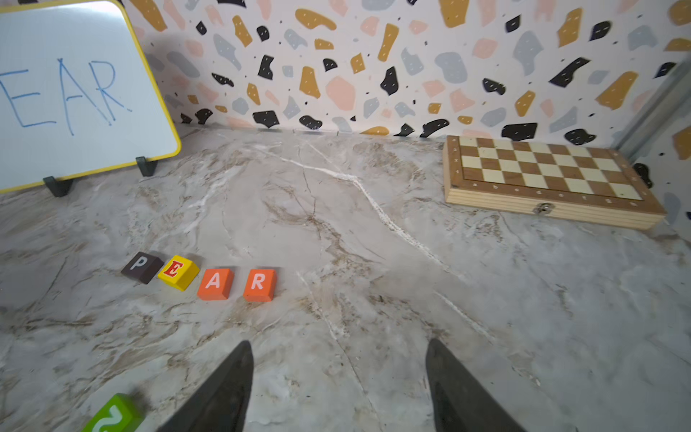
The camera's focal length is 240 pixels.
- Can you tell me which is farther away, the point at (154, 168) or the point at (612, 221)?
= point at (154, 168)
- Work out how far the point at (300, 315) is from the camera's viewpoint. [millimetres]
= 262
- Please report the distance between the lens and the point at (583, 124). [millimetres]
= 419
